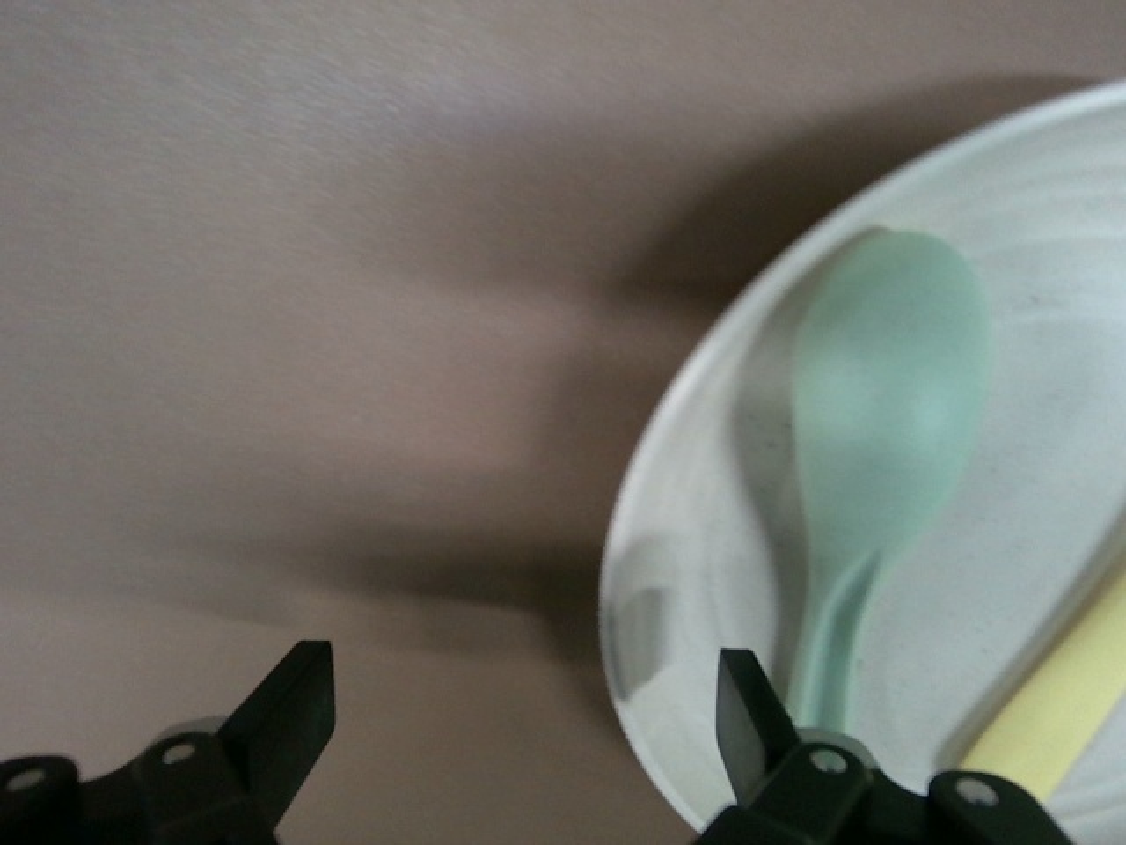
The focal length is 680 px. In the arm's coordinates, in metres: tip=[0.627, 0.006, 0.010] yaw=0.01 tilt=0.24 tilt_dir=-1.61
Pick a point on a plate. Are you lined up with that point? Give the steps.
Plate: pixel (1026, 194)
Where the gripper would land: (529, 651)
Offset right in the image ≈ 0.103 m
Offset up in the image ≈ 0.110 m
Image right, in the arm's axes = (cos(yaw), sin(yaw)) = (cos(0.01), sin(0.01)) = (1.000, 0.010)
Image up, in the arm's axes = (-sin(yaw), cos(yaw)) = (-0.010, 1.000)
Move = offset right × image right + offset up × image up = 0.103 × (1.000, 0.010) + 0.110 × (-0.010, 1.000) = (0.102, 0.111) m
New position = tip + move = (0.627, 0.006) + (0.102, 0.111) = (0.729, 0.117) m
Distance to move = √(0.102² + 0.111²) = 0.151 m
Lined up (within 0.02 m)? 0.151 ≥ 0.02, so no
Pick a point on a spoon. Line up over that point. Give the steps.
Spoon: pixel (892, 333)
Where the gripper would land: (529, 651)
Offset right in the image ≈ 0.074 m
Offset up in the image ≈ 0.086 m
Image right, in the arm's axes = (cos(yaw), sin(yaw)) = (cos(0.01), sin(0.01)) = (1.000, 0.010)
Image up, in the arm's axes = (-sin(yaw), cos(yaw)) = (-0.010, 1.000)
Move = offset right × image right + offset up × image up = 0.074 × (1.000, 0.010) + 0.086 × (-0.010, 1.000) = (0.073, 0.087) m
New position = tip + move = (0.627, 0.006) + (0.073, 0.087) = (0.700, 0.093) m
Distance to move = √(0.073² + 0.087²) = 0.114 m
Lined up before moving (within 0.02 m)? 0.114 ≥ 0.02, so no
